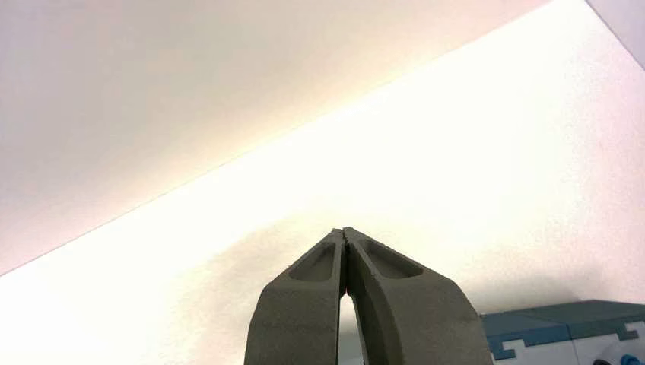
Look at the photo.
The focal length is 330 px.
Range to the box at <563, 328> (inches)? It's about 9.6in away.
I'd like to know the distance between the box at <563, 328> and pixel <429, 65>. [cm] Around 30.3cm, point to point.
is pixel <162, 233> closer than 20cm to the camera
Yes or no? No
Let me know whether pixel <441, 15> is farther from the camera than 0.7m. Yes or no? No
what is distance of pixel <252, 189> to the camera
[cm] Maybe 33.5cm.
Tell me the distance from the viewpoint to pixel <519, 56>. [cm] About 42.4cm from the camera.
